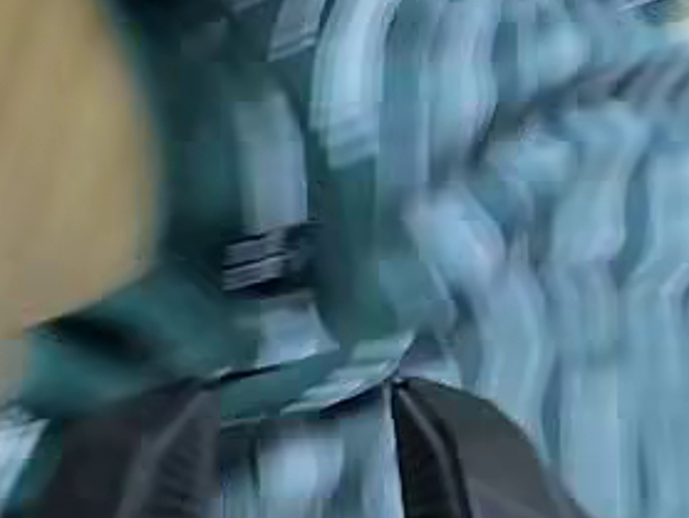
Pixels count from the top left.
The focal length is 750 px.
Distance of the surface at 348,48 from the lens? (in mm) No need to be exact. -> 215
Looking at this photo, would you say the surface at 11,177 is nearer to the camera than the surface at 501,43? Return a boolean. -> true
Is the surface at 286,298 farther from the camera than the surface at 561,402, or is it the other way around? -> surface at 561,402
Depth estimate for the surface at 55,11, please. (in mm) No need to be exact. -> 194
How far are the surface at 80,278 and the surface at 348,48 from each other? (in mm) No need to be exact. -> 98
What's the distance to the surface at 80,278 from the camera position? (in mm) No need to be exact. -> 170
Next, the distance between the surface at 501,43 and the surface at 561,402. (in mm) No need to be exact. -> 116
